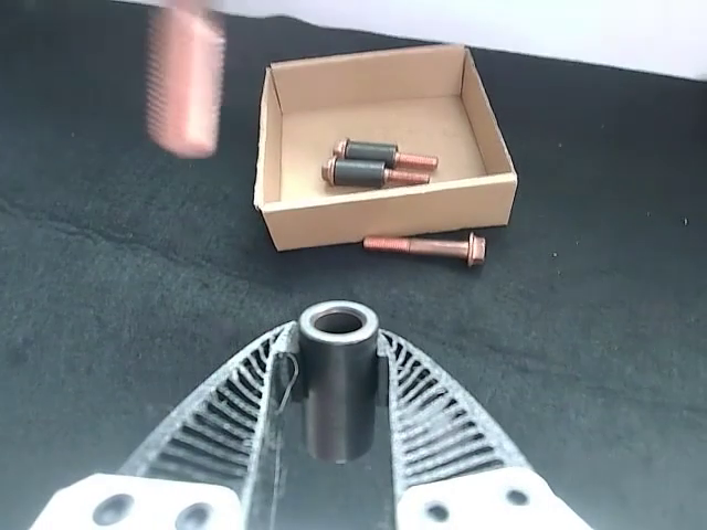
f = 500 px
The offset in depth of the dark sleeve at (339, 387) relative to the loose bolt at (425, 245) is -20 cm.
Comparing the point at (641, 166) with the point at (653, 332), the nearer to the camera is the point at (653, 332).
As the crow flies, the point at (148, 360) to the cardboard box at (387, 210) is 16 cm.
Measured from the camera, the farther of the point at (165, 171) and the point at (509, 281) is the point at (165, 171).
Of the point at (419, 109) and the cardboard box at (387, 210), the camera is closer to the cardboard box at (387, 210).
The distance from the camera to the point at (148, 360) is 29 cm.
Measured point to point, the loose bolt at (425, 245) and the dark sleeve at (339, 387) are 21 cm apart.
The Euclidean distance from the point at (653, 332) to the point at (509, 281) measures 8 cm.
